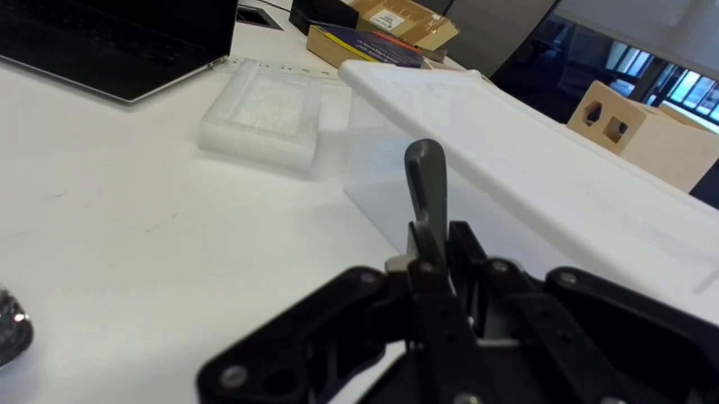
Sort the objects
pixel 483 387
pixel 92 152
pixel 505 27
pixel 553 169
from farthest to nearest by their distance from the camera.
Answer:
pixel 505 27 > pixel 92 152 > pixel 553 169 > pixel 483 387

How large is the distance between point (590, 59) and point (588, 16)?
3.671 feet

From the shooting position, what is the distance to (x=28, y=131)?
0.355 meters

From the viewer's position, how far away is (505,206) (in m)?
0.261

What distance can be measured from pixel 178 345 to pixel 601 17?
10.041 feet

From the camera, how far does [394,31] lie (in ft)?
3.326

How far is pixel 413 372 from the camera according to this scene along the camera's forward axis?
8.7cm

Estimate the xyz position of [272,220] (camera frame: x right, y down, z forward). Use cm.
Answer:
(-7.9, 1.5, 35.9)

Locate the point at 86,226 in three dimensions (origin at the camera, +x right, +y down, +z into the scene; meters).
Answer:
(-0.194, 0.016, 0.291)

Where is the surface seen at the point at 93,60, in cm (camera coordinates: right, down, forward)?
(-31.3, -16.7, 48.0)

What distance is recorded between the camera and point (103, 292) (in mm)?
254

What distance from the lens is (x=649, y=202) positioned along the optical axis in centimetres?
32.4

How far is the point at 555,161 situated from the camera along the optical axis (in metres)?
0.339

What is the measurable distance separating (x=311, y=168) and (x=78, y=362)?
280mm

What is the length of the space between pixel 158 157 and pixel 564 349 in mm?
383

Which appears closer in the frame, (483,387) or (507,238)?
(483,387)

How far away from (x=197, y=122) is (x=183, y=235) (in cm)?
19.2

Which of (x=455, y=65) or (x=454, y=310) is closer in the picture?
(x=454, y=310)

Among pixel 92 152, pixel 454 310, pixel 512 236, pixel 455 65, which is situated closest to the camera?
pixel 454 310

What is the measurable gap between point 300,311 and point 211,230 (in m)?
0.244

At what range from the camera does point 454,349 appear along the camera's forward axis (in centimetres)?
8.4

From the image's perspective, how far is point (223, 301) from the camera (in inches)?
10.84
